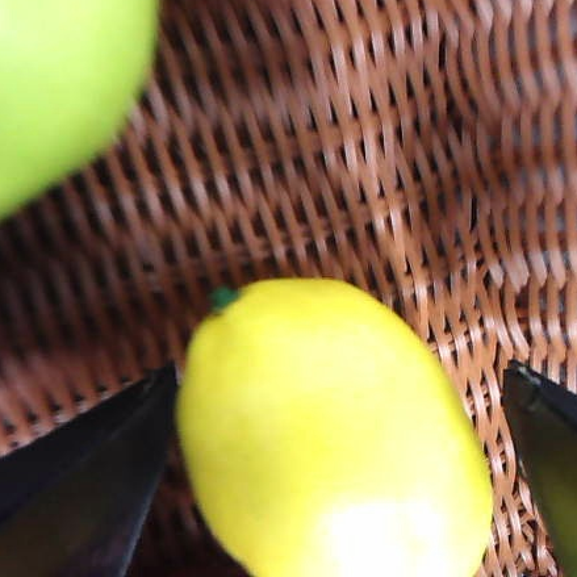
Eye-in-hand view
The Euclidean distance from the gripper fingertips to the lemon is 0.028 m.
